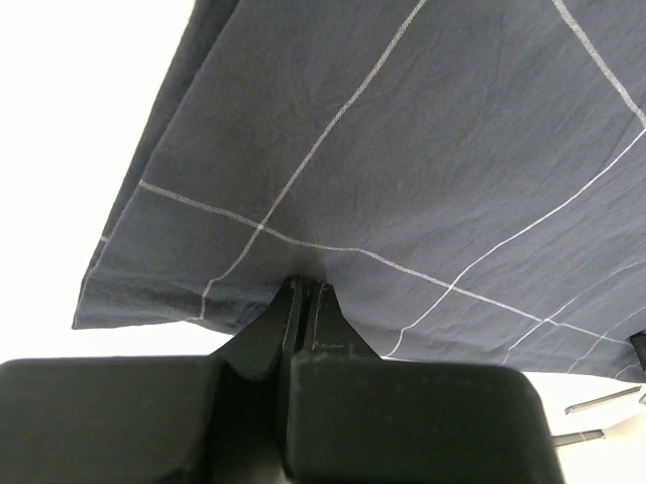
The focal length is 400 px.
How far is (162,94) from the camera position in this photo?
3.36 inches

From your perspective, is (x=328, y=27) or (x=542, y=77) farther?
(x=542, y=77)

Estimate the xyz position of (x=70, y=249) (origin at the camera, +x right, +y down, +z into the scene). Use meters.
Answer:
(-0.070, 0.001, 0.109)

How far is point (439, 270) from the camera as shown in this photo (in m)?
0.164

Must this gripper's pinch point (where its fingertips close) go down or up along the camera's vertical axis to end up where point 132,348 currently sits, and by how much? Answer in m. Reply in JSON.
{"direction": "down", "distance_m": 0.022}

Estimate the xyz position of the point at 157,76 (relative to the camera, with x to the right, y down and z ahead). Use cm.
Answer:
(-3.5, -3.6, 8.2)

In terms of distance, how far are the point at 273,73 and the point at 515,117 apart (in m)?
0.074

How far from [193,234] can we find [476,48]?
0.297 feet

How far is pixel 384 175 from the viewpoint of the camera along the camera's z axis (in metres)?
0.119

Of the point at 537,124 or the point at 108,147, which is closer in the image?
the point at 108,147

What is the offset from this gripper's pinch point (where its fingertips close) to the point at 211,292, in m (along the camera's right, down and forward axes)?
(-0.032, 0.000, -0.013)

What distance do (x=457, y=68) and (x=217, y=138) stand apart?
0.063m

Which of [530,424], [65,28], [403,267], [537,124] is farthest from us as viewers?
[403,267]

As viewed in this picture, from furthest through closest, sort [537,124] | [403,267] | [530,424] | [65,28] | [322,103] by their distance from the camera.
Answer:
[403,267] → [537,124] → [322,103] → [65,28] → [530,424]

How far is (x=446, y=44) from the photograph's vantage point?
95 mm

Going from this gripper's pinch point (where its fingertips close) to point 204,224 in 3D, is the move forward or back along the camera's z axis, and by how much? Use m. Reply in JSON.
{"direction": "back", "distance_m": 0.035}

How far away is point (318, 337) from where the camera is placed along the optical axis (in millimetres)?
91

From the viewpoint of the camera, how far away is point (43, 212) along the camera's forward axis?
98 millimetres

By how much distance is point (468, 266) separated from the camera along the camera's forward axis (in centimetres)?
16.7

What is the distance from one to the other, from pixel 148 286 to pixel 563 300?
0.210 m

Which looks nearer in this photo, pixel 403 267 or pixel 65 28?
pixel 65 28

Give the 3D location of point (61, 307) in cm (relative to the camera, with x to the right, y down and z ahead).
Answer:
(-8.3, 1.9, 12.4)

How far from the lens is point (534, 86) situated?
0.363 feet

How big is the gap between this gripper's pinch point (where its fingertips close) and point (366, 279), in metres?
0.024

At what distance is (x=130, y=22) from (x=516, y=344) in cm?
24.9

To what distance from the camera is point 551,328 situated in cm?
24.0

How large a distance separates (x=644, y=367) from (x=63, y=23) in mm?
414
